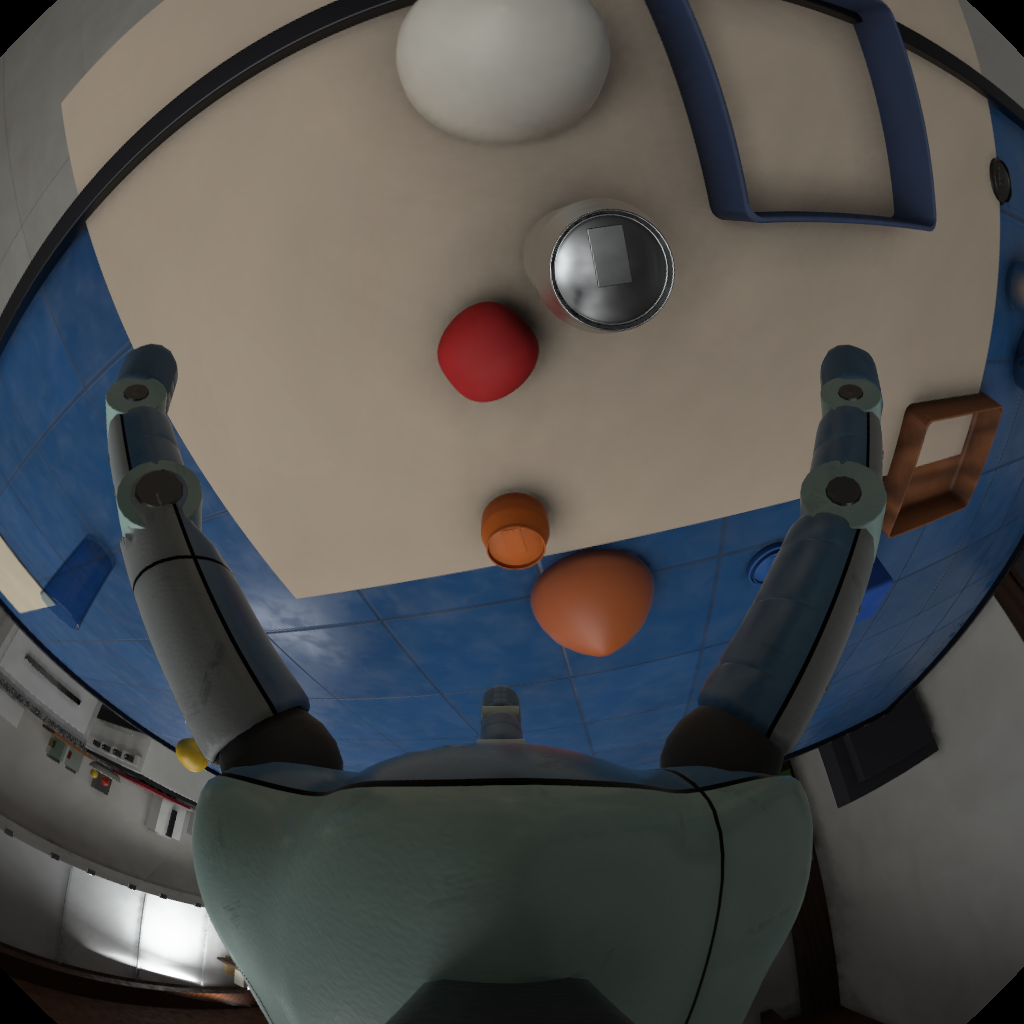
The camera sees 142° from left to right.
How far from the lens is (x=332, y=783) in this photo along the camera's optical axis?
0.116 ft

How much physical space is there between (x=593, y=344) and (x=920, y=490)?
1.501 feet

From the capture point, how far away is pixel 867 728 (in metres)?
1.149

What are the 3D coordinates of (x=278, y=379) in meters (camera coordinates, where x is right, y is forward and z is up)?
(-0.161, 0.244, 0.091)

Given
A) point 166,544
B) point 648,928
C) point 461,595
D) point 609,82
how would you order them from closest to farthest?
point 648,928 < point 166,544 < point 609,82 < point 461,595

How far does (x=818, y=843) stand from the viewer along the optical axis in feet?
6.112

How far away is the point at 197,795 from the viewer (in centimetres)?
164.5

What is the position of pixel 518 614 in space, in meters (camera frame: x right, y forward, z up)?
(0.007, 0.418, -0.106)

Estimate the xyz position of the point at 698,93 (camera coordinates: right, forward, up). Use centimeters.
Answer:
(9.9, 12.0, 22.1)

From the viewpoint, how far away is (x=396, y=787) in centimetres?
2.6

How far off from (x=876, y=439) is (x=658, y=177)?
0.683 feet

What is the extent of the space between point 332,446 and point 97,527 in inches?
15.71

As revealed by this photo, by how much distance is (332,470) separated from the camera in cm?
29.3

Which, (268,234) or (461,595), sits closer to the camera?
(268,234)

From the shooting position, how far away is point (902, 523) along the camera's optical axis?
32.2 centimetres

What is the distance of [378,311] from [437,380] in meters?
0.059

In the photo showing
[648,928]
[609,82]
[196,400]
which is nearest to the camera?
[648,928]

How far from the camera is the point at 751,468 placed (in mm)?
300

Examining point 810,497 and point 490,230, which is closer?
point 810,497

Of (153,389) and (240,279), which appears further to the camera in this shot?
(240,279)

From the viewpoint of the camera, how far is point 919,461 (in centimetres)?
29.2

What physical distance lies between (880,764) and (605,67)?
2172 millimetres

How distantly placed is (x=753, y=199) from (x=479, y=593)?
1.298 ft
